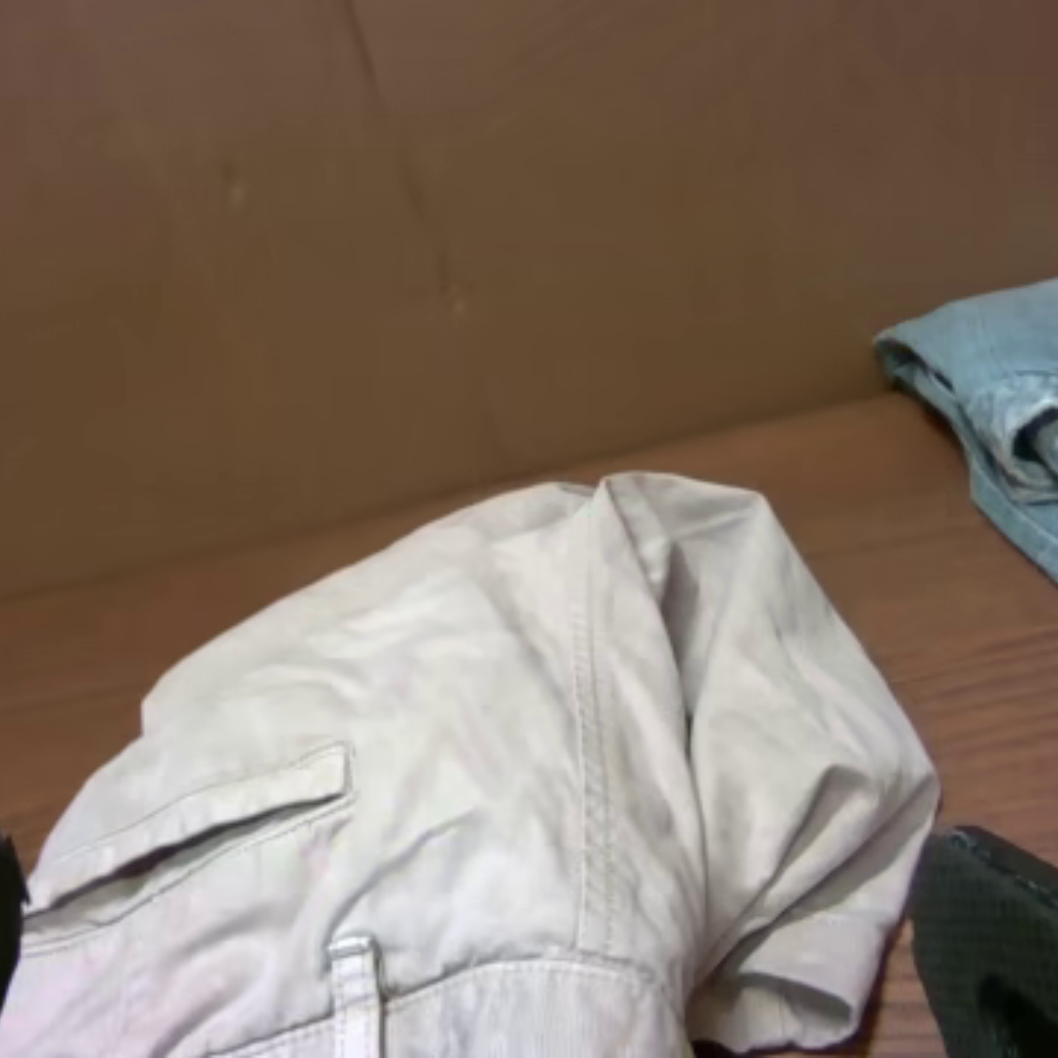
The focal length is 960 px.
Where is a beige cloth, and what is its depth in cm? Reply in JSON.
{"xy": [509, 812], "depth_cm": 24.2}
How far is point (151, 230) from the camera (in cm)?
58.4
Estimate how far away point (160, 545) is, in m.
0.708
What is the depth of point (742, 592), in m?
0.345
